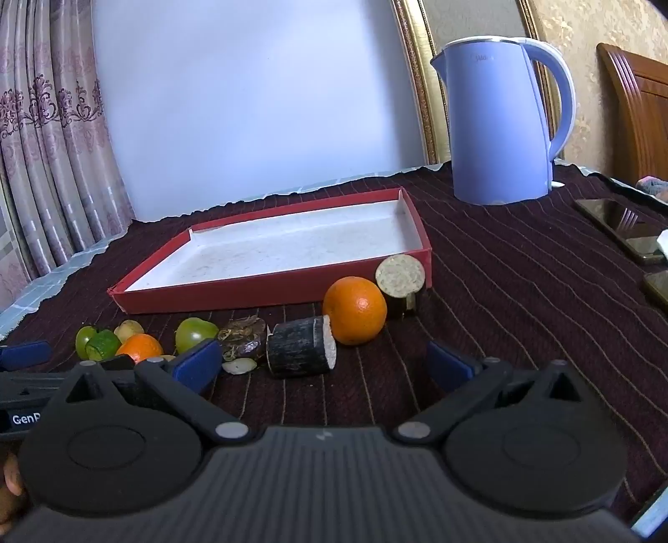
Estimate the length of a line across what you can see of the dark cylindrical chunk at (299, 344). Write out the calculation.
True span ≈ 3.2 cm
Edge pixels: (296, 320), (304, 375)
Span in the image = √((304 - 296)² + (375 - 320)²) = 56 px
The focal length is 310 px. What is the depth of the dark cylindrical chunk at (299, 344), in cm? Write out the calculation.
Distance from the camera = focal length · true span / span in the image = 310 · 3.2 / 56 = 17.7 cm
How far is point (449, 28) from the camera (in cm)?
57.8
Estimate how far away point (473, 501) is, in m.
0.035
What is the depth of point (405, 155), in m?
0.865
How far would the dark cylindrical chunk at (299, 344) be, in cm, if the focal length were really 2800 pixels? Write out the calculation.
Distance from the camera = focal length · true span / span in the image = 2800 · 3.2 / 56 = 160.0 cm
